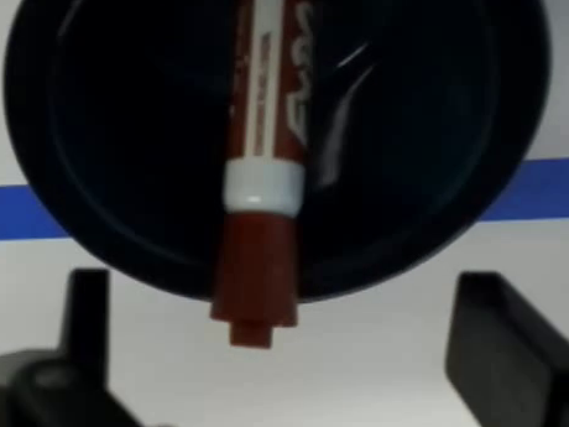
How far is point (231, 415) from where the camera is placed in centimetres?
37.4

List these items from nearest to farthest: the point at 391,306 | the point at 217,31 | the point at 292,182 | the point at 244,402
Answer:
1. the point at 292,182
2. the point at 217,31
3. the point at 391,306
4. the point at 244,402

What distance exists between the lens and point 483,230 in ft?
1.057

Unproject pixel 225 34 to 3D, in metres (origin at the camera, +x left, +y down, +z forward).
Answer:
(0.016, -0.049, 0.248)

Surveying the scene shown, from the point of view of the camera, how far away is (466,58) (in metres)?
0.196

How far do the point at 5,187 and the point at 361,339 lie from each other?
144 mm

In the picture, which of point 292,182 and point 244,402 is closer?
point 292,182

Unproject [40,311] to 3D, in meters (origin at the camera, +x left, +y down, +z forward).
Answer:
(0.092, 0.037, 0.334)

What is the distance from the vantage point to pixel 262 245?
0.627ft

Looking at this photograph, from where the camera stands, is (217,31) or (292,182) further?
(217,31)

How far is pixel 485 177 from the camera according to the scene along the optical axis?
0.200 metres

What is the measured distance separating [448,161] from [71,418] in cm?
11.9

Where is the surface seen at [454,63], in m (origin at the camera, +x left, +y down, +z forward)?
(-0.035, -0.032, 0.203)

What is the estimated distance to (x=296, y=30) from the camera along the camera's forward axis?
20.0 centimetres

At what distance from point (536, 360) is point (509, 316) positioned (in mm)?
12

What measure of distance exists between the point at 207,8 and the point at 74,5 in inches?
3.29

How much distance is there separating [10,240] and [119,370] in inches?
2.94

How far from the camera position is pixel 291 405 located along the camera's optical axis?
37.1 cm

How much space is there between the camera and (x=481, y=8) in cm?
17.3

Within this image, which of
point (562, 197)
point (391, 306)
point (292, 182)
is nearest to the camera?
point (292, 182)

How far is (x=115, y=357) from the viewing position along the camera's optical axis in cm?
35.0

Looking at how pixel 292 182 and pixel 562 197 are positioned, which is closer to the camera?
pixel 292 182
